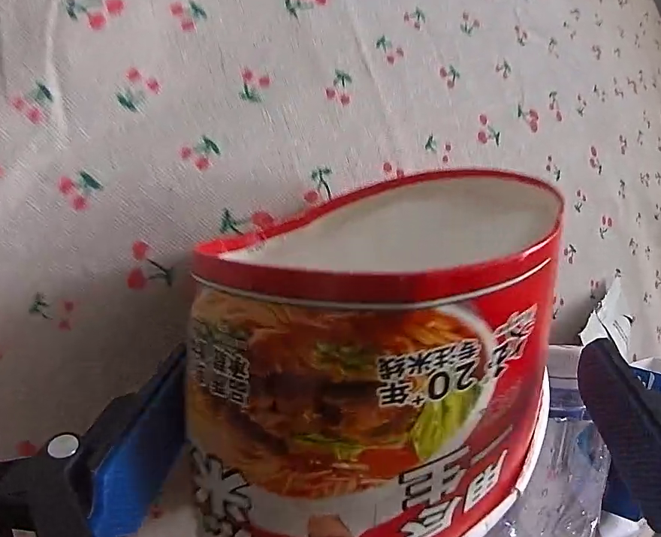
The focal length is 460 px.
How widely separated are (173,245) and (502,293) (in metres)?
0.101

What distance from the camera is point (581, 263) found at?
0.240m

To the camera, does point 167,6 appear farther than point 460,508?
Yes

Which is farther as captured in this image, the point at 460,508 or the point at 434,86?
the point at 434,86

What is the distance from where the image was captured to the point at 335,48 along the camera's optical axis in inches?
6.40

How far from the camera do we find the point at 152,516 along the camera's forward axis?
0.132 metres

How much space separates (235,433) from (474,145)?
16.8 cm

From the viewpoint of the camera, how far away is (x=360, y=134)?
0.169 m

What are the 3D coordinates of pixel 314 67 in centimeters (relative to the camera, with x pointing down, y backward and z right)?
(-7.3, -15.9, -0.7)

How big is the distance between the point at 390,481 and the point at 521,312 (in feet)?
0.127

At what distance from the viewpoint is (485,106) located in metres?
0.201

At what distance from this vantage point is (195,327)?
0.276 feet

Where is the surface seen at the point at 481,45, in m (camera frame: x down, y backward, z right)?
(-0.110, -0.200, 0.073)

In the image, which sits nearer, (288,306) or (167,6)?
(288,306)

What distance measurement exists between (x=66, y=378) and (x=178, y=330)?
1.57 inches

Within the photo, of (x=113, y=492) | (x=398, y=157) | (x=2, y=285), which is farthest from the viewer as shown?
(x=398, y=157)

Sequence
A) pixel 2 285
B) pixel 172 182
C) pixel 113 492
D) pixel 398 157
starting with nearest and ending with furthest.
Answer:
pixel 113 492 < pixel 2 285 < pixel 172 182 < pixel 398 157

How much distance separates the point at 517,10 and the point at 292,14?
14.4cm

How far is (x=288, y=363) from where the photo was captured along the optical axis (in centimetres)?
7.3

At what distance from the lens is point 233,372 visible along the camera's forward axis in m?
0.077

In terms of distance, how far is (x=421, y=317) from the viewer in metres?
0.070

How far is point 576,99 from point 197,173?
22.8cm

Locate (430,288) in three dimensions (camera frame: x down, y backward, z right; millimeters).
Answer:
(3, -70, 15)
